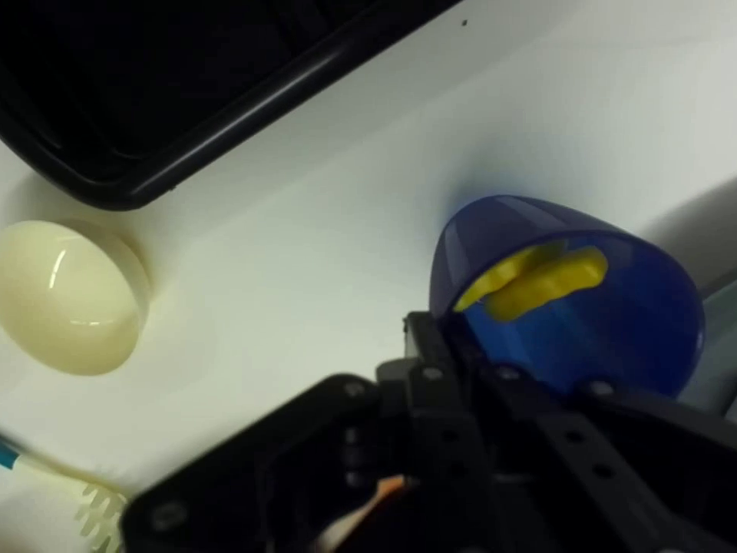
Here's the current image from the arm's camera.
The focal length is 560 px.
Tell me how far into the scene the black tray at <143, 180> sits, measured from the camera. Use millimetres. Answer: The black tray at <143, 180> sits about 229 millimeters away.
Estimate, in the real 3D scene, the distance from the spot at <638, 96> to the black tray at <143, 180>. Use millimetres. Answer: The distance is about 194 millimeters.
Which has the larger depth value, the spot at <437, 332> or the spot at <585, 421>? Answer: It would be the spot at <437, 332>.
Which object has the greater depth, the spot at <638, 96> or the spot at <85, 290>? Answer: The spot at <85, 290> is farther.
